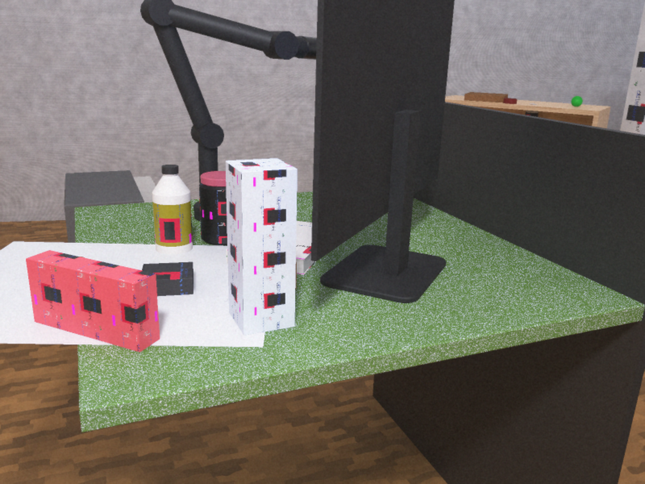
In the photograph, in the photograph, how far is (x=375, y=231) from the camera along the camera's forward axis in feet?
4.098

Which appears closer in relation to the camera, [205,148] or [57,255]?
[57,255]

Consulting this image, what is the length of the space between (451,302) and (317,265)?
256mm

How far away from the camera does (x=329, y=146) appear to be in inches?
27.89

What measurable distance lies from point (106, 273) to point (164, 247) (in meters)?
0.343

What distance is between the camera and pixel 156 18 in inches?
43.29

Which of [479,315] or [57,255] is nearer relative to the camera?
[57,255]

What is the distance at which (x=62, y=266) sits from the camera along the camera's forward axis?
748 mm

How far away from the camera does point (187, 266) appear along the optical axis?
0.943 m

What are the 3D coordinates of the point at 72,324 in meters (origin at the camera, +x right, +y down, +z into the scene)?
(-0.333, 0.110, 0.771)

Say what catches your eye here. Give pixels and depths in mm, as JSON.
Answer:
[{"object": "box", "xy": [172, 277], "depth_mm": 896}, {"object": "bottle", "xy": [172, 213], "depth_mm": 1051}, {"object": "monitor", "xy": [377, 136], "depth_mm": 857}]

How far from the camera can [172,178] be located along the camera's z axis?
3.447 feet

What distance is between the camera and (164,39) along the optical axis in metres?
1.132

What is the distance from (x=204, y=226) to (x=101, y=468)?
0.836m

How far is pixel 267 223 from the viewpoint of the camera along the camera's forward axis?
0.747m

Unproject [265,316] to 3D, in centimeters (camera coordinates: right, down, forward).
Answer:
(-7.7, 10.1, 78.8)

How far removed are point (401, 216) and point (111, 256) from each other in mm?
527

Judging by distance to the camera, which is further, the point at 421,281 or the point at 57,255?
the point at 421,281
